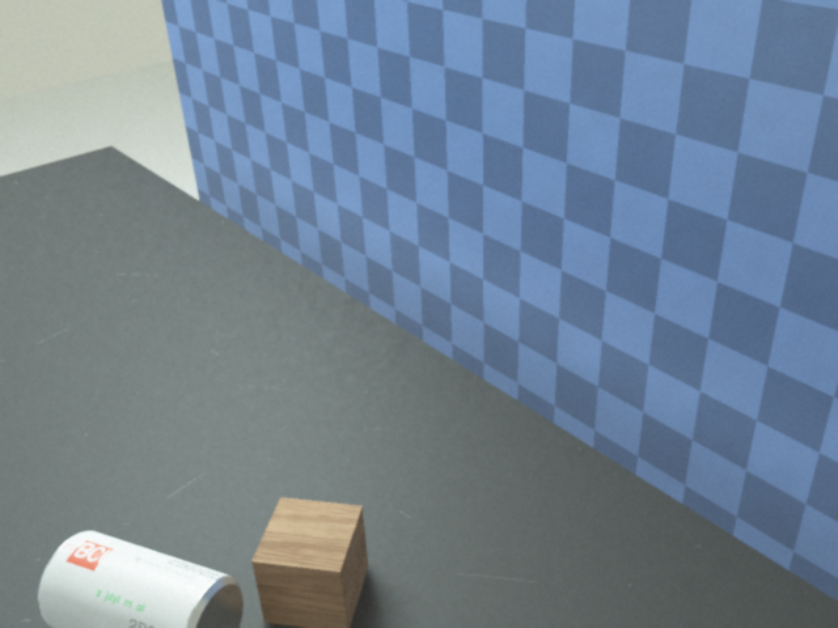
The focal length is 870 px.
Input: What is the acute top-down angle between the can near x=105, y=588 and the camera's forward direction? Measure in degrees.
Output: 66 degrees
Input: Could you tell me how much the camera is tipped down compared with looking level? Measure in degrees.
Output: 32 degrees
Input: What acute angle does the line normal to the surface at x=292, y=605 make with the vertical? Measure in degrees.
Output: 90 degrees
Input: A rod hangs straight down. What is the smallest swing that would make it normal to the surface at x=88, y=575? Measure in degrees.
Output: 23 degrees
